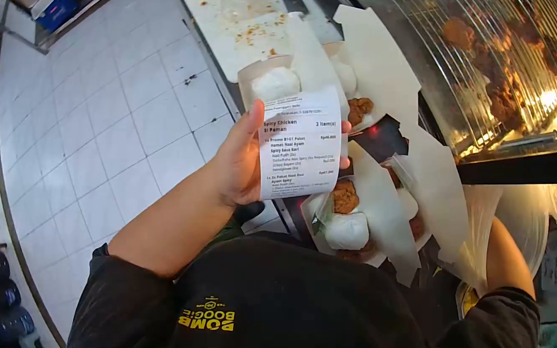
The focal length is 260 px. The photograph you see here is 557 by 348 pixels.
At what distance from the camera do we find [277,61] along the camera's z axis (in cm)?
48.4

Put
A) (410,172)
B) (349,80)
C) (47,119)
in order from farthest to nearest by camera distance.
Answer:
(47,119) → (349,80) → (410,172)

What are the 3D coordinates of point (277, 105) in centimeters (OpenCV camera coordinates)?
(0.0, -6.5, 24.2)

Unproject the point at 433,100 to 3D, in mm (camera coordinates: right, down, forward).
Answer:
(296, -136, 407)

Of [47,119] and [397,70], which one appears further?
[47,119]

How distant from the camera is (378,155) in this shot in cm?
53.1

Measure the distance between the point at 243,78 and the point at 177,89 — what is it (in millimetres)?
999

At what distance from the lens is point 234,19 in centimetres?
52.0

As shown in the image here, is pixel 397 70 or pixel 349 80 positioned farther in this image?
pixel 349 80

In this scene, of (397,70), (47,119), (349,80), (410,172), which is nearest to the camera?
(397,70)

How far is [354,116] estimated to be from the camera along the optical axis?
1.638ft

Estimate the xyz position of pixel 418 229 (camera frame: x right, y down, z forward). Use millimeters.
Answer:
(299, 115, 479)

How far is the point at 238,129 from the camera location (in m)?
0.20

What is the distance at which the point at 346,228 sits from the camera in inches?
17.91

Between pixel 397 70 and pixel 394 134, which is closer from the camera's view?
pixel 397 70

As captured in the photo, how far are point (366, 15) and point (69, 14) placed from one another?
2102 millimetres

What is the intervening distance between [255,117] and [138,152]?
1.33 metres

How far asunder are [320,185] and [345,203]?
0.24 m

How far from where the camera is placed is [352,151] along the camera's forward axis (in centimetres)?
42.8

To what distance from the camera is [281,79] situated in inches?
18.38

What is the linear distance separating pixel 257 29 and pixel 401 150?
1.365ft

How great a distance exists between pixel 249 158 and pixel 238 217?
36.90 inches

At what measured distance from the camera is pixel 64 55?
1337 mm
